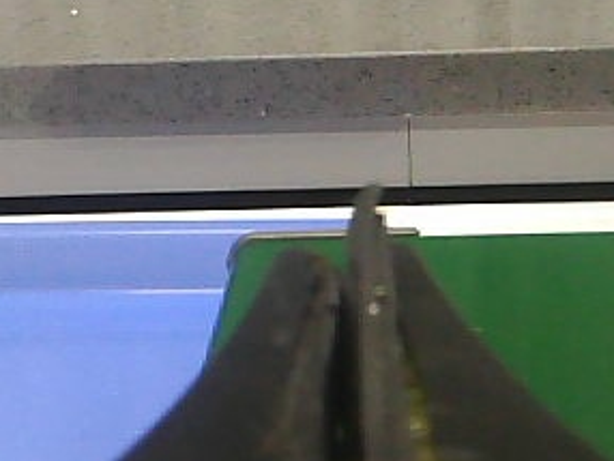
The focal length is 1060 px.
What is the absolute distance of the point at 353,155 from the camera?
2.051 feet

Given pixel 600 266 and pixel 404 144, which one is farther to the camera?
pixel 404 144

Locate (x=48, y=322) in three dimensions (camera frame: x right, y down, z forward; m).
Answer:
(-0.126, 0.044, 0.537)

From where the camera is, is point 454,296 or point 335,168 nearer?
point 454,296

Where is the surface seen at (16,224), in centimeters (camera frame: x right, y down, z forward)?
(-15.0, -0.4, 56.0)

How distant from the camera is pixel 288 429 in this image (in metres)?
0.078

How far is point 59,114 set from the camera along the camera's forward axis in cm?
62.1

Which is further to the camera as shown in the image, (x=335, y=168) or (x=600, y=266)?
(x=335, y=168)

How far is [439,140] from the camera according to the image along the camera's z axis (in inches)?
24.22

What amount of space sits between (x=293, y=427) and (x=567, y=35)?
1.832ft

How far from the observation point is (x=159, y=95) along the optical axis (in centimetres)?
61.1

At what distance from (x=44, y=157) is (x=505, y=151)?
0.273 m

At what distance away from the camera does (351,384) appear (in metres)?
0.094

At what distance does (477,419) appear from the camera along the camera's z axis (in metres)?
0.078

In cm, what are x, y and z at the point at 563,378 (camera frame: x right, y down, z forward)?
(8.5, 4.8, 35.8)

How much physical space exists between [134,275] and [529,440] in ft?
1.597

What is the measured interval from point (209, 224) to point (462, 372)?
469 mm

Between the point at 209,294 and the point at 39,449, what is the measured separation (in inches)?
4.96

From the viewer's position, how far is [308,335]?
9.2cm

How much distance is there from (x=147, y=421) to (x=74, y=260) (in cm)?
12.0

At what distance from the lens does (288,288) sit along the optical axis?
10.2 cm
